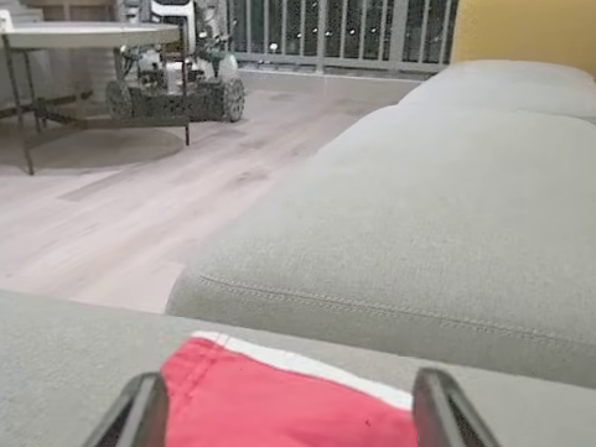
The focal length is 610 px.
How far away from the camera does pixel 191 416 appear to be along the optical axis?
8.94 inches

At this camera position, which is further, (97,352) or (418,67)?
(418,67)

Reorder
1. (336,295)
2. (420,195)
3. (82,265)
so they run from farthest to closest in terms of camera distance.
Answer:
(82,265), (420,195), (336,295)

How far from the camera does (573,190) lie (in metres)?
0.873

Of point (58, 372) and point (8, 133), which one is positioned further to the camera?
point (8, 133)

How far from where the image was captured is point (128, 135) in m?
2.888

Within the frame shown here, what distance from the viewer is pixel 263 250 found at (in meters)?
0.669

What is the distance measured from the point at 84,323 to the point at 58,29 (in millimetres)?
2197

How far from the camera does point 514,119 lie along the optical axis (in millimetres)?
1368

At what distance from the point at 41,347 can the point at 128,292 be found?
973 mm

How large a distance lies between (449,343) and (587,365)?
12.0cm

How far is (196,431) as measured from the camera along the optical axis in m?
0.215

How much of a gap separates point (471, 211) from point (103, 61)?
3263 mm

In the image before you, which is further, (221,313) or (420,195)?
(420,195)

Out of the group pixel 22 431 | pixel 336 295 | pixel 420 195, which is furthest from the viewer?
pixel 420 195

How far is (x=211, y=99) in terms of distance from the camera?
10.467 feet

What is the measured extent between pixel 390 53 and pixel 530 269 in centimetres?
364.1

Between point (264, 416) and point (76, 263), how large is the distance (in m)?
1.381

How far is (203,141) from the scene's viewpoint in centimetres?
283.4

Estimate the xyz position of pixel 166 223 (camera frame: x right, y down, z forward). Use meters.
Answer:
(-0.383, 0.002, 1.799)

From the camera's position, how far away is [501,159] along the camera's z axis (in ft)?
3.297

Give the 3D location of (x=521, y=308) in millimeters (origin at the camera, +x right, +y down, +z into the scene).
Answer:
(206, 79, 565)

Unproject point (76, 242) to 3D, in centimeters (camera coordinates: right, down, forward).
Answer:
(-59.7, 5.0, 164.5)
